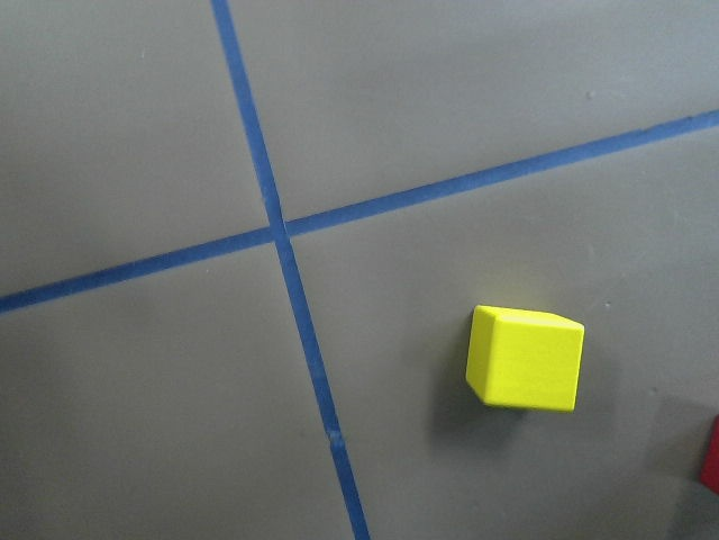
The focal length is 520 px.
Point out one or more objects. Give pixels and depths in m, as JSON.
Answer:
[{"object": "yellow block", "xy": [526, 358], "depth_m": 0.282}]

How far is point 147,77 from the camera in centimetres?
31.5

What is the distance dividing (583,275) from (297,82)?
0.701 ft

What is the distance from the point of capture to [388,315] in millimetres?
328

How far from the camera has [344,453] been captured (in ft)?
1.094

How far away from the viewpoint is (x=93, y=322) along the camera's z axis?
12.77 inches

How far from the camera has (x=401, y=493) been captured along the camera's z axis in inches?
13.23

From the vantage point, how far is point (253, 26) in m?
0.314

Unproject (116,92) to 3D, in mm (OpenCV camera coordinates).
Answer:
(-147, -109, 315)

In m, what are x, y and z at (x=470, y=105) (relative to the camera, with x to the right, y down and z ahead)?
(0.067, -0.103, 0.320)

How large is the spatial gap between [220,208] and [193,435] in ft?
0.472

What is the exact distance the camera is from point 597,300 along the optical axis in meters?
0.330

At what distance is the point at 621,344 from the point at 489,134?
15.8cm

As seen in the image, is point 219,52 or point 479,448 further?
point 479,448

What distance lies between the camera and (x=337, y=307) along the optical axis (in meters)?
0.327

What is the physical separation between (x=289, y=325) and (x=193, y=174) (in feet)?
0.359
